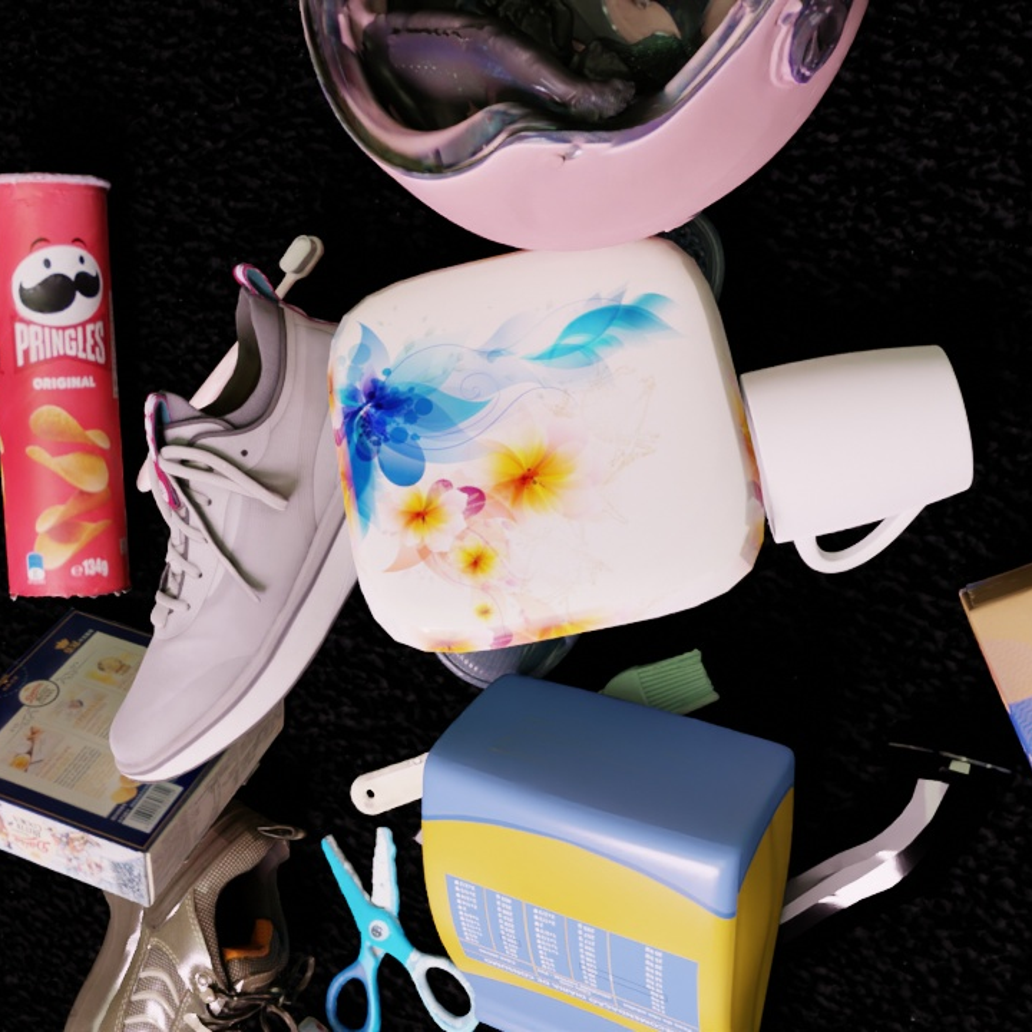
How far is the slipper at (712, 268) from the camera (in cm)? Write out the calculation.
Edges: (719, 231), (476, 687)
Real size parallel to the image plane ≈ 25.1 cm
Size in pixels = √((719 - 476)² + (687 - 231)²) = 517 px
Focal length ≈ 1320 px
Distance = focal length × real size / size in pixels = 1320 × 25.1 / 517 = 64.1 cm
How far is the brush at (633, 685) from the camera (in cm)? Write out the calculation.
Edges: (350, 791), (708, 675)
Real size parallel to the image plane ≈ 20.3 cm
Size in pixels = √((708 - 350)² + (791 - 675)²) = 376 px
Distance = focal length × real size / size in pixels = 1320 × 20.3 / 376 = 71.3 cm
